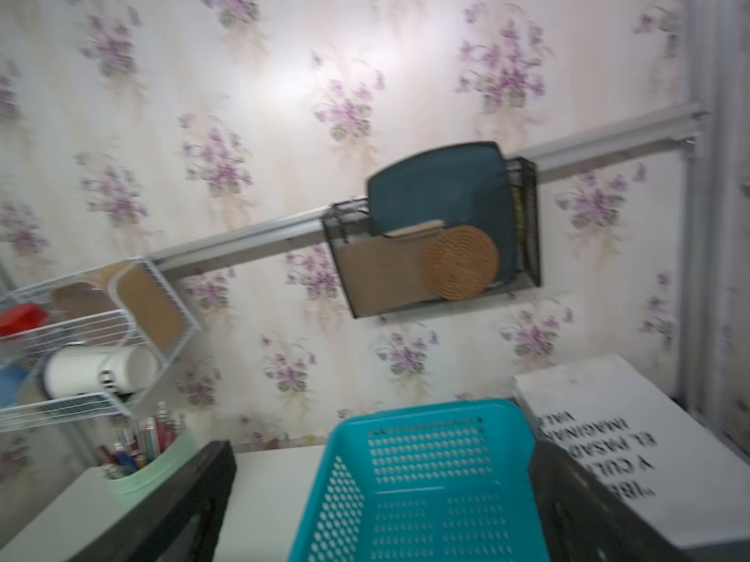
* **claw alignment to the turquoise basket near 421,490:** right: 6.3 cm, then down: 36.9 cm
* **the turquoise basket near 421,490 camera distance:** 45.4 cm
